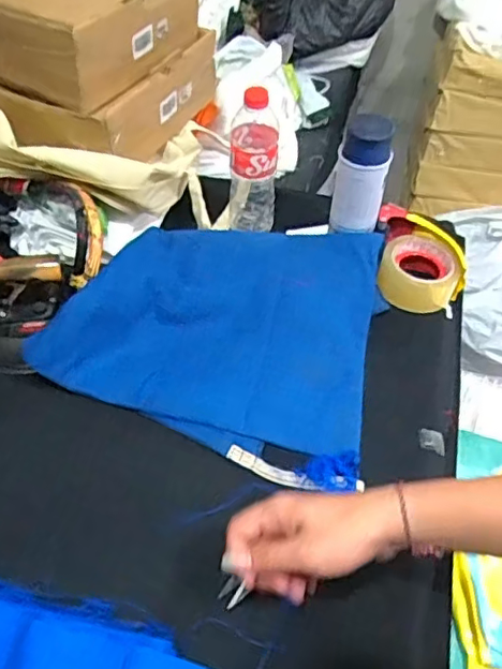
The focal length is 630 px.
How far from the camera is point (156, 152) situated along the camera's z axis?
34.80 inches

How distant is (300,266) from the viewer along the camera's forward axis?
0.845m

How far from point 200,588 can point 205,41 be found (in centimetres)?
69.7

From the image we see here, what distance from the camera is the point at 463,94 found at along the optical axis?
1.299 metres

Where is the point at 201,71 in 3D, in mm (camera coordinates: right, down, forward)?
(-70, -365, 873)

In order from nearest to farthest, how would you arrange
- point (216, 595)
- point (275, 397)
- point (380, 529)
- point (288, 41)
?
point (380, 529) < point (216, 595) < point (275, 397) < point (288, 41)

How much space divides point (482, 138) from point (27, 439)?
3.730 ft

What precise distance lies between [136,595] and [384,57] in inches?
51.36

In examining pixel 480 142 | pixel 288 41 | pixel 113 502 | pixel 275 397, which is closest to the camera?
pixel 113 502

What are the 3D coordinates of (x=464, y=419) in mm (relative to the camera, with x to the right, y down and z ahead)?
(441, 176, 1323)

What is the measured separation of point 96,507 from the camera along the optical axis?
63.9 centimetres

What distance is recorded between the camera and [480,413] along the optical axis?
1.324 metres

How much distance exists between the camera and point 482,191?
57.21 inches

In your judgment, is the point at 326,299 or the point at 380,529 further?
the point at 326,299

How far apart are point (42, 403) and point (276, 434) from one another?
267 mm

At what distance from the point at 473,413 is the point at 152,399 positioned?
2.787 ft

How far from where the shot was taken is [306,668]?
531 millimetres

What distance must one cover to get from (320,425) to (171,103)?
46.9 centimetres

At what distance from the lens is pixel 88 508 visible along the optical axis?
25.10 inches

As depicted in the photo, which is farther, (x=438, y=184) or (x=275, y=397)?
(x=438, y=184)

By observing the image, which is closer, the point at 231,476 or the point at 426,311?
the point at 231,476

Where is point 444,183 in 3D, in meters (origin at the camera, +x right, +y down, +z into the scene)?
(0.441, -0.344, 1.459)

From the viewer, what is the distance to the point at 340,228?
869mm
